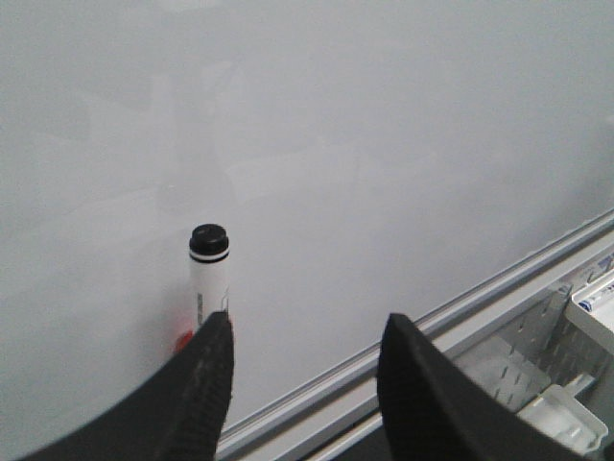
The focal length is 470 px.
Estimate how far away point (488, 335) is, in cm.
44.1
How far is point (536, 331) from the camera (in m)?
0.523
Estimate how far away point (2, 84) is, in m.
0.136
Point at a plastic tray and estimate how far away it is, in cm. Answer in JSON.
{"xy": [558, 411], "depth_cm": 64.1}
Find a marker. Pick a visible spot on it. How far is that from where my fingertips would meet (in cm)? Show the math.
Where the fingertips would meet: pixel (305, 345), depth ≈ 11.6 cm
Marker: pixel (209, 279), depth ≈ 18.4 cm
Forward = object depth - fingertip depth = 18.4 - 11.6 = 6.8 cm
Right of the fingertips ≈ -3.8 cm
Down from the fingertips ≈ -0.7 cm
Total distance = √(forward² + right² + down²) = √(6.8² + (-3.8)² + (-0.7)²) = 7.8 cm
